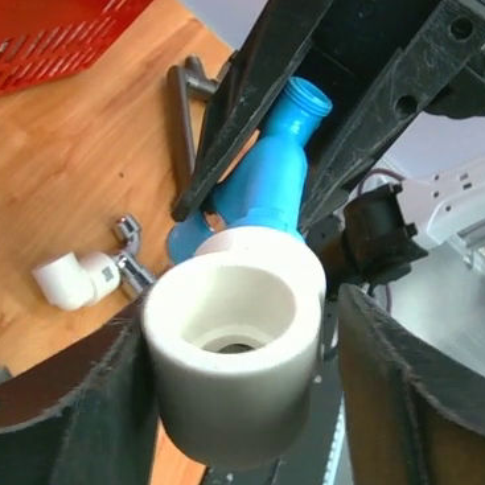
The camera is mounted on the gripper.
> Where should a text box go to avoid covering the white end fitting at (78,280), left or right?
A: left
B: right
B
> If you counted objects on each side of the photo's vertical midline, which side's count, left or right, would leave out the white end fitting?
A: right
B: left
A
